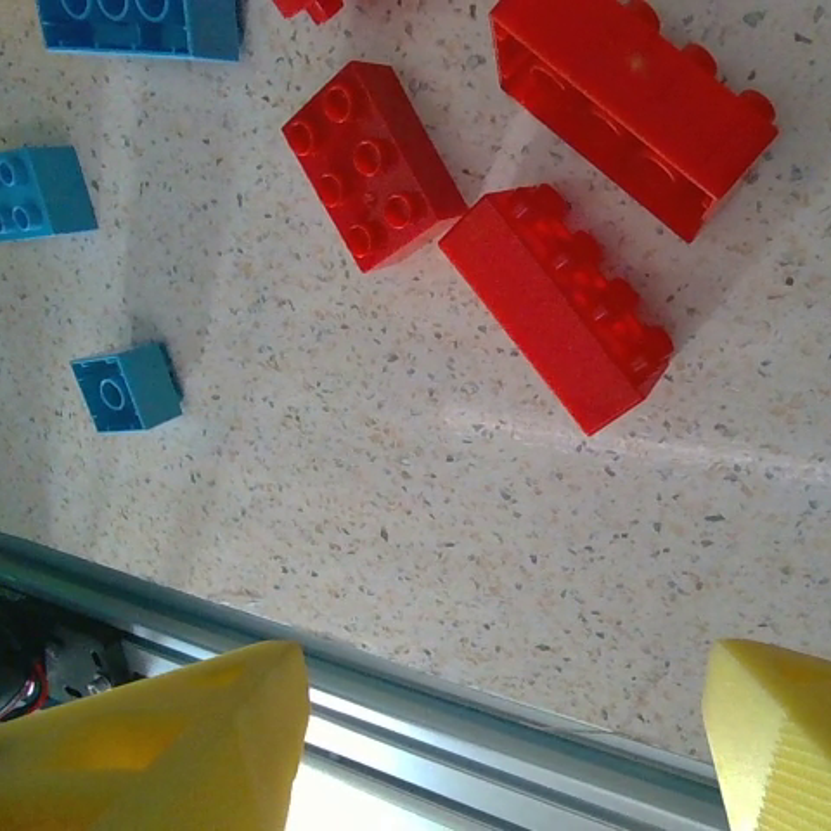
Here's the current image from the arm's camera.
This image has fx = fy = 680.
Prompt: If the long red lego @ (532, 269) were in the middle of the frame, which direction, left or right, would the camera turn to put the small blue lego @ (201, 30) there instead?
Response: Left.

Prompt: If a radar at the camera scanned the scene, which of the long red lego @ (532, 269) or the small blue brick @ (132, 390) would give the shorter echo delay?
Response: The long red lego.

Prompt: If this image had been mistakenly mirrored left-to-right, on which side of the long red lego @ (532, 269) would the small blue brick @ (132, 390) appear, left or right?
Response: Right.

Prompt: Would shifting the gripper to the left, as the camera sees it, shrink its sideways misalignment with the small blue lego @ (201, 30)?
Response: Yes.

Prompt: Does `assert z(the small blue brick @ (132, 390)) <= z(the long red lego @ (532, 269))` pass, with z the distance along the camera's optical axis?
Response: No.

